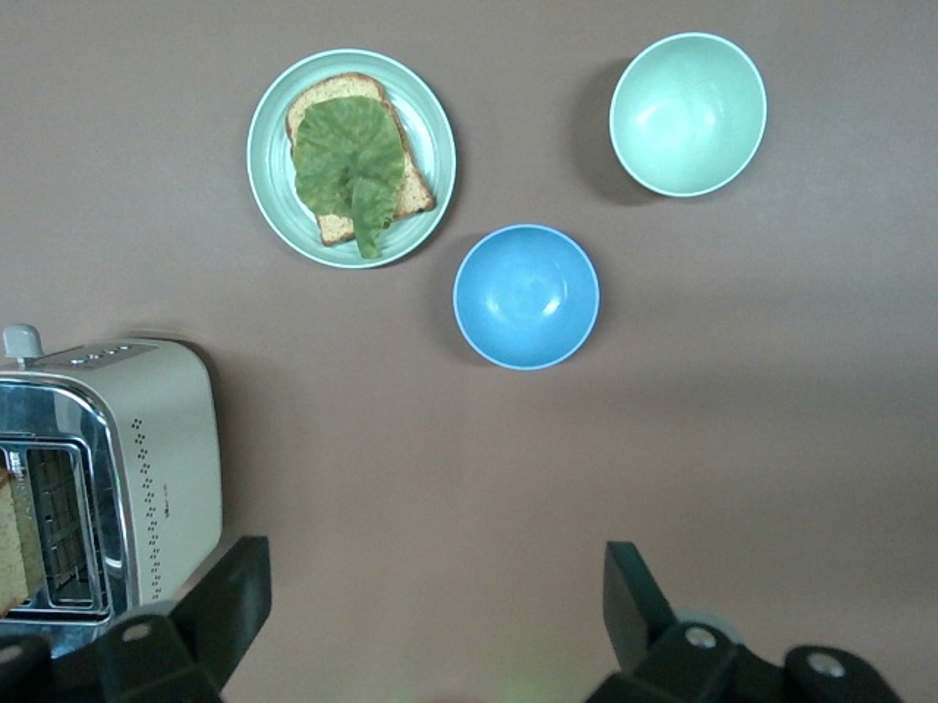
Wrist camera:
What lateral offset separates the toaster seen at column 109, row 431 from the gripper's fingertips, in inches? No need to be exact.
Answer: About 11 in left, I think.
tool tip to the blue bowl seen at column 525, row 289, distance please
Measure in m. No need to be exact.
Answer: roughly 0.43 m
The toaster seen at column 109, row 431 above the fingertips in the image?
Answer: Yes.
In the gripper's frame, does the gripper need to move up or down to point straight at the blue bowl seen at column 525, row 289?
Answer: It's up.
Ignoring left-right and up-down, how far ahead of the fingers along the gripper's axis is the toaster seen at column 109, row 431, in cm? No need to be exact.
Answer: 27 cm in the pointing direction.
